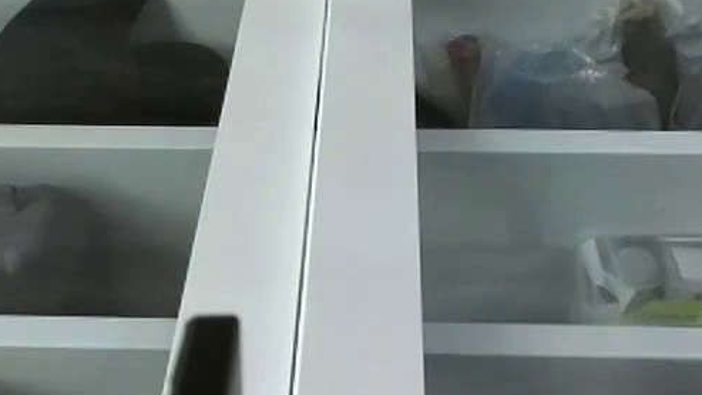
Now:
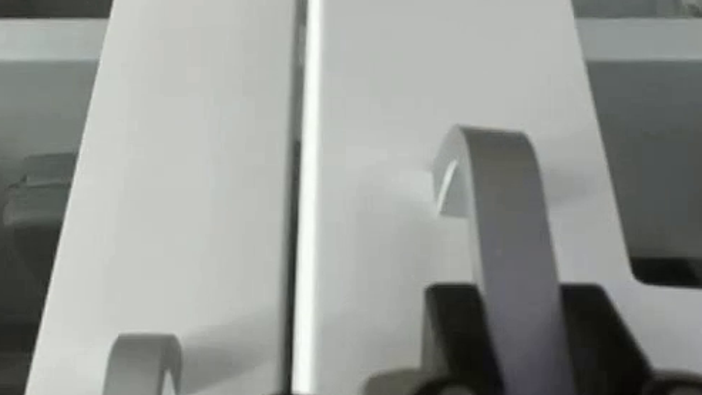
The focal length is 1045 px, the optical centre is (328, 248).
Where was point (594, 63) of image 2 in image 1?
[488, 357]
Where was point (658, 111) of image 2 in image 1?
[545, 388]
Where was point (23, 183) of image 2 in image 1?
out of view
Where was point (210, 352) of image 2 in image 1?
out of view
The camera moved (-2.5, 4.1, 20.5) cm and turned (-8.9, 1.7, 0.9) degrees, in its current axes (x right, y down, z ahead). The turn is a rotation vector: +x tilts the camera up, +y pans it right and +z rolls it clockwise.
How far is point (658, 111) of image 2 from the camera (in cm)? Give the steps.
Same point in image 1: (545, 388)
Lens distortion: small
With the camera's turn undone = (545, 388) rotated by (8.9, -1.7, -0.9) degrees = (512, 221)
Shift in x = 512 - 658 = -146 px
Pixels from centre = 512 - 328 = 184 px
Depth = (focal length * move right - pixels from centre * move ahead) / shift = (1045 * (-2.5) - 184 * 20.5) / (-146) = (-2612.5 - 3772) / (-146) = -6384.5 / (-146) = 43.7 cm
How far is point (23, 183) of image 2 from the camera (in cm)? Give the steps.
Same point in image 1: out of view, so can't triangulate
Depth: about 45.3 cm
